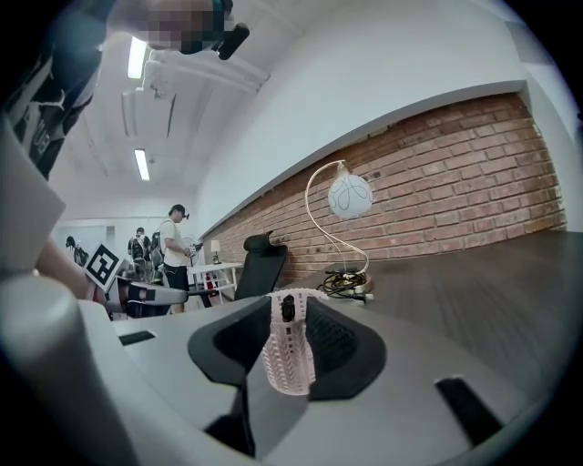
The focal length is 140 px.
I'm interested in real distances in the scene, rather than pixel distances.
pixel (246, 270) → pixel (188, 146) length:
2967 millimetres.
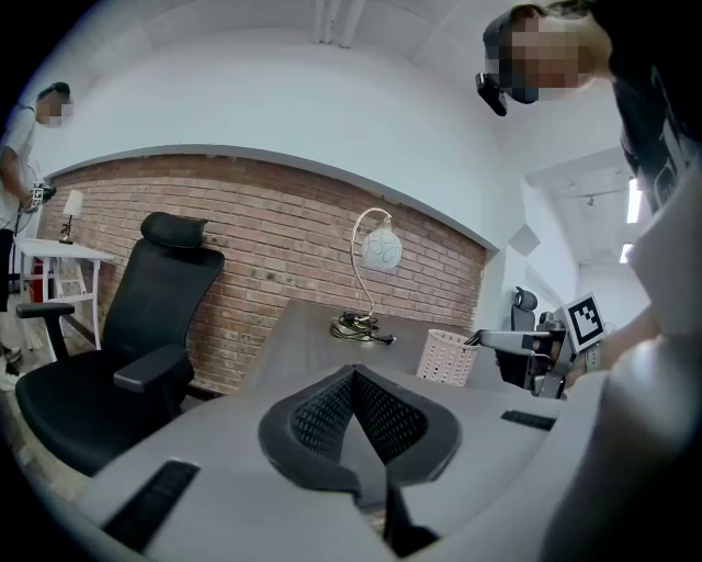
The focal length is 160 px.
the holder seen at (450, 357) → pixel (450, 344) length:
20 millimetres.
